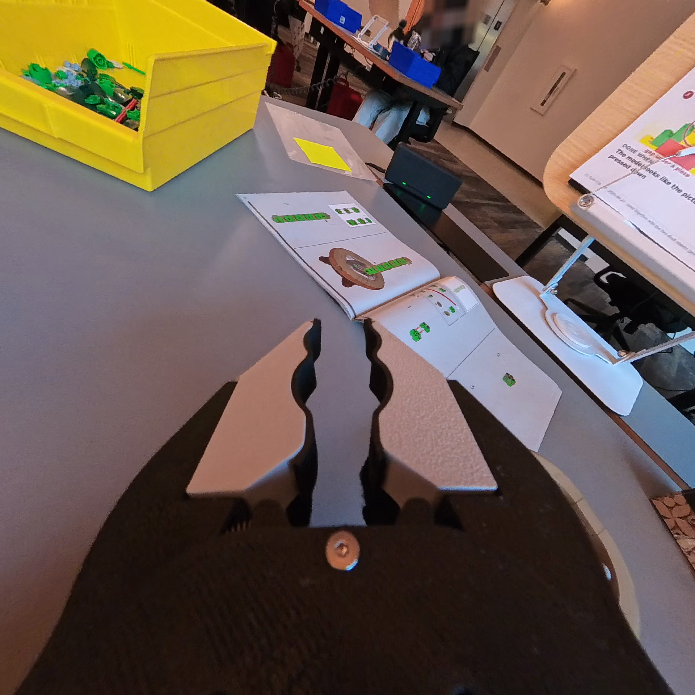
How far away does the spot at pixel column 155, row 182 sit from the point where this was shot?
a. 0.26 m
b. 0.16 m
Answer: a.
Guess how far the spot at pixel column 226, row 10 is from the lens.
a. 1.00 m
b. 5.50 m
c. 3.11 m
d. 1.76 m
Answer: c.
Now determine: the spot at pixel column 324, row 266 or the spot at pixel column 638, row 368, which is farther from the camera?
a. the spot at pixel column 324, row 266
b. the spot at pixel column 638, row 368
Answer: b.
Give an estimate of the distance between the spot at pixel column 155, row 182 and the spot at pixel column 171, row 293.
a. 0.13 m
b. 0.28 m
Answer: a.
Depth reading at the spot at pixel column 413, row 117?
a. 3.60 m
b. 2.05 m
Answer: b.
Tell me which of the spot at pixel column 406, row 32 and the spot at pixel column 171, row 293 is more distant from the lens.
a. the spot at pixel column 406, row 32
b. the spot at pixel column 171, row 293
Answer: a.
